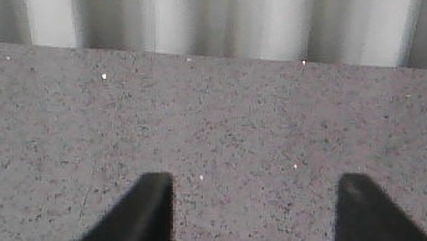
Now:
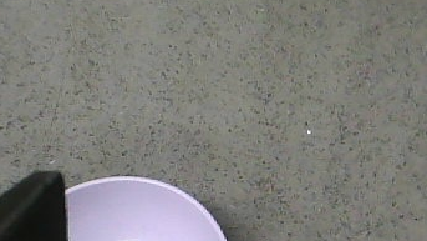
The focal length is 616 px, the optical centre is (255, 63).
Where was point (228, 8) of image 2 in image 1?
[253, 122]
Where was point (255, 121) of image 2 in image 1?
[275, 228]
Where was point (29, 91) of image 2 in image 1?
[60, 188]
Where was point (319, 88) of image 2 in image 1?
hidden
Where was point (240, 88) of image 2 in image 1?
[262, 196]
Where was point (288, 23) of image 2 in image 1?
[309, 139]
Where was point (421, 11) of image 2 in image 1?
out of view
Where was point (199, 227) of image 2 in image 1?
out of view
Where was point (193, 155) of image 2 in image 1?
out of view
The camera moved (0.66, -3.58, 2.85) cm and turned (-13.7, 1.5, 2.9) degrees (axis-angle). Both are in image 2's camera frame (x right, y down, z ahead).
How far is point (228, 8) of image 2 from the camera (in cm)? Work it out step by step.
Match in image 1: (253, 122)
Lens distortion: small
Without the rotation = (253, 122) rotated by (13.7, -1.5, -2.9) degrees = (236, -26)
Shift in y = -26 - 8 = -34 px
Pixels from centre = -26 - 63 = -89 px
Depth = (focal length · move down - pixels from centre · move ahead) / shift = (616 · (-3.58) - (-89) · 2.85) / (-34) = (-2205.28 - (-253.65)) / (-34) = -1951.63 / (-34) = 57.4 cm
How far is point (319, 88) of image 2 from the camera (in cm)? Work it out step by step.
Match in image 1: hidden, so can't triangulate
Depth ≈ 51.5 cm
